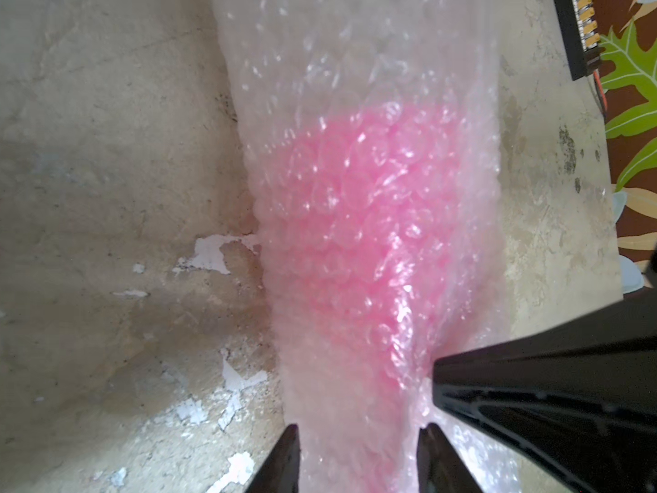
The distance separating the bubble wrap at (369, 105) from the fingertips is 0.097 m.
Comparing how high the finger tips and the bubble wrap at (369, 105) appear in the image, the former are lower.
